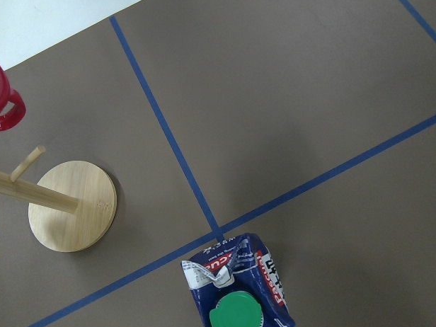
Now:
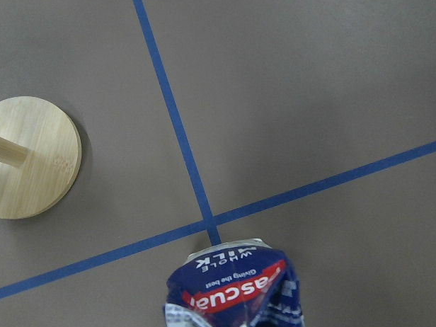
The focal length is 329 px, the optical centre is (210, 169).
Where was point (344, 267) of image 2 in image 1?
[324, 251]
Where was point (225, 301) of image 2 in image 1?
[219, 264]
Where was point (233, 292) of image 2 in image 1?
[223, 259]
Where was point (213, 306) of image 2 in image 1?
[212, 268]
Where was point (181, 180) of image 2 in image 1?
[192, 204]
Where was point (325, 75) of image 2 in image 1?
[287, 109]
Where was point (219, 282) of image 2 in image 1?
[216, 256]
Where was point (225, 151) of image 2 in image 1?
[221, 177]
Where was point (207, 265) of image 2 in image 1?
[209, 250]
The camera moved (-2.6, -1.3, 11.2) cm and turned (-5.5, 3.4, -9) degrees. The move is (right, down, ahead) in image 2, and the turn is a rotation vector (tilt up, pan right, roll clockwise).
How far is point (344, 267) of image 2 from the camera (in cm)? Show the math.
Match in image 1: (324, 251)
Lens distortion: small
Without the rotation = (324, 251) rotated by (5.5, -3.4, 9) degrees = (289, 232)
Parallax in x = 289 - 344 = -55 px
Pixels from centre = 289 - 210 = 79 px
Depth = (focal length * move right - pixels from centre * move ahead) / parallax = (329 * (-2.6) - 79 * 11.2) / (-55) = (-855.4 - 884.8) / (-55) = -1740.2 / (-55) = 31.6 cm
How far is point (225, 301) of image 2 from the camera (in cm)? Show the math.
Match in image 1: (219, 264)
Lens distortion: small
Without the rotation = (219, 264) rotated by (5.5, -3.4, 9) degrees = (187, 230)
Parallax in y = 230 - 301 = -71 px
Pixels from centre = 230 - 169 = 61 px
Depth = (focal length * move down - pixels from centre * move ahead) / parallax = (329 * (-1.3) - 61 * 11.2) / (-71) = (-427.7 - 683.2) / (-71) = -1110.9 / (-71) = 15.6 cm
